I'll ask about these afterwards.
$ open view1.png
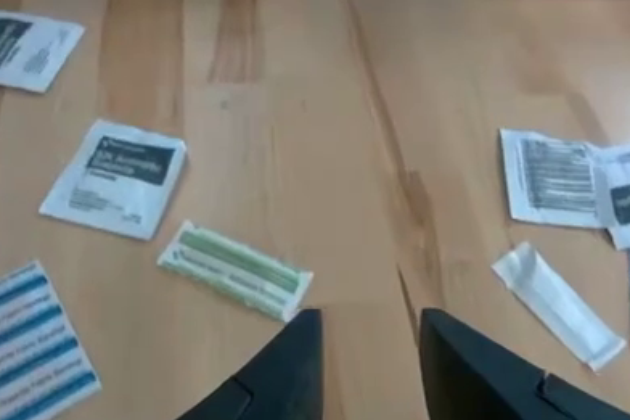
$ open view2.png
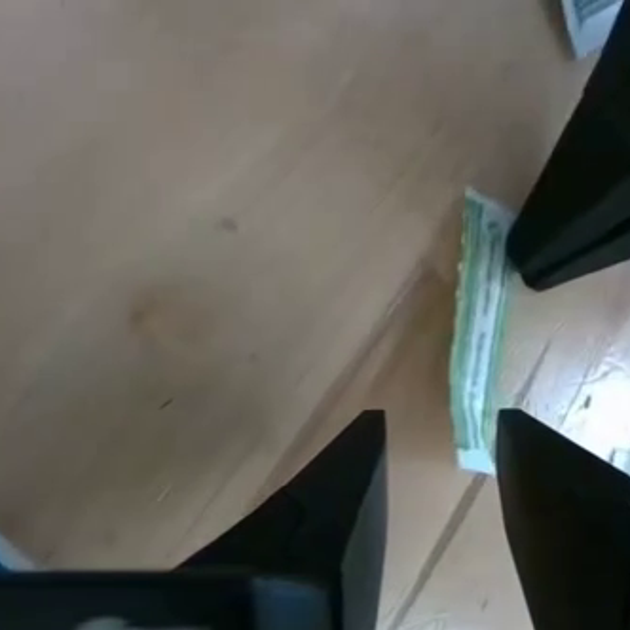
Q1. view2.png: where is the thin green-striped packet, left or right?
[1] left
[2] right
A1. [2]

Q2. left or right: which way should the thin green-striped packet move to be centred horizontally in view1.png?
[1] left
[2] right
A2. [2]

